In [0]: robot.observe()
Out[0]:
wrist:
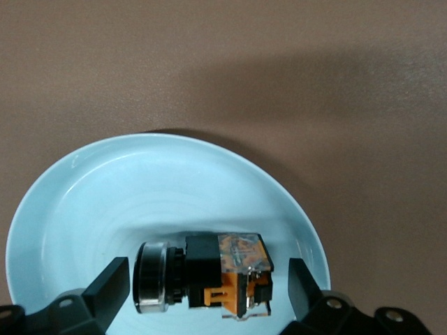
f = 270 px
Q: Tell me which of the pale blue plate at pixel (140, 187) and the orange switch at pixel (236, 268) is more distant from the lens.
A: The pale blue plate.
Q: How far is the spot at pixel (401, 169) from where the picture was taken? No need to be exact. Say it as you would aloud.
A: Fourteen centimetres.
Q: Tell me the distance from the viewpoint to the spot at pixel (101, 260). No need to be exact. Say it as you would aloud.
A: Seventeen centimetres.
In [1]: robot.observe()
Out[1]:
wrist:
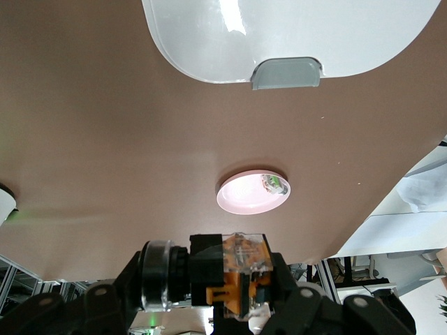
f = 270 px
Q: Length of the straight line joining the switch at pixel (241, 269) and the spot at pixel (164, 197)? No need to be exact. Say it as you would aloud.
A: Fifty-seven centimetres.
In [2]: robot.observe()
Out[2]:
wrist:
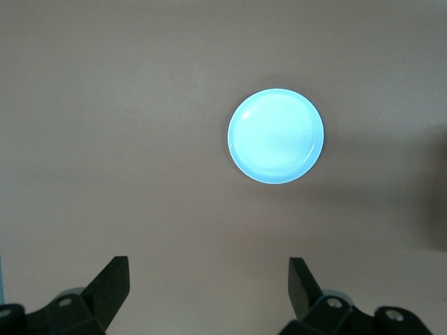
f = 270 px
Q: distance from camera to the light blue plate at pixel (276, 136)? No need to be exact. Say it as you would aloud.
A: Fifty-four centimetres.
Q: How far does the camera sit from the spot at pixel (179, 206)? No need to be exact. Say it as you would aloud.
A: Sixty centimetres.
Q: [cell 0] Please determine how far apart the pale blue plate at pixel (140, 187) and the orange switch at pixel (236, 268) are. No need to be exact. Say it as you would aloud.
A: Seven centimetres.
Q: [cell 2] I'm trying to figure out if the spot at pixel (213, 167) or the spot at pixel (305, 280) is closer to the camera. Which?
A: The spot at pixel (305, 280).
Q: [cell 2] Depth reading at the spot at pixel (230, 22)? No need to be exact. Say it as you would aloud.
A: Fifty-two centimetres.
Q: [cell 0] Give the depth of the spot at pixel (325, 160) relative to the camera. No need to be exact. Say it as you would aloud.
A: Fifteen centimetres.
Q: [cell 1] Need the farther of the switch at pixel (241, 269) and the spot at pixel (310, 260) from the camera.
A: The spot at pixel (310, 260).
